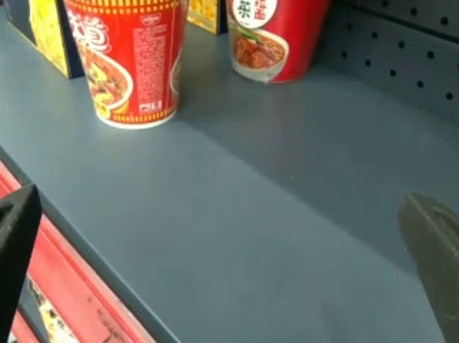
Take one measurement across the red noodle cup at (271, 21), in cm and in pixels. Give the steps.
Actual span ≈ 7.9 cm
Endpoints: (229, 21), (322, 21)
Apparent span = 322 - 229 = 93 px
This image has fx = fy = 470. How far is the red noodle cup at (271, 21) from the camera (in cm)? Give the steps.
Depth = focal length * actual span / apparent span = 470 * 7.9 / 93 = 39.9 cm
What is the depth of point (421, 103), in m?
0.396
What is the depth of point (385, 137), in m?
0.351
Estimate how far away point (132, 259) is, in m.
0.270
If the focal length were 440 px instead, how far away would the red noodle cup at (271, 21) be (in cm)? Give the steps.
Depth = focal length * actual span / apparent span = 440 * 7.9 / 93 = 37.4 cm
